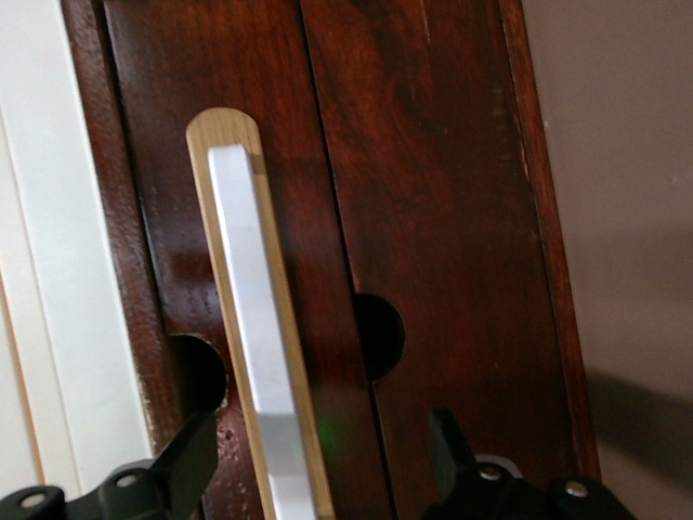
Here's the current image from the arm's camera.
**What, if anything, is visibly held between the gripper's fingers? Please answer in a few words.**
Nothing visibly held

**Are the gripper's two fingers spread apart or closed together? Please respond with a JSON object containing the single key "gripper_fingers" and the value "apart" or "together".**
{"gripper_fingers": "apart"}

**Any idea how far the spot at column 259, row 347 is from the point at column 445, row 139? [inches] Return JSON.**
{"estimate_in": 4.8}

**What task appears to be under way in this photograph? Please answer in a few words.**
Possibly opening a wooden drawer or door

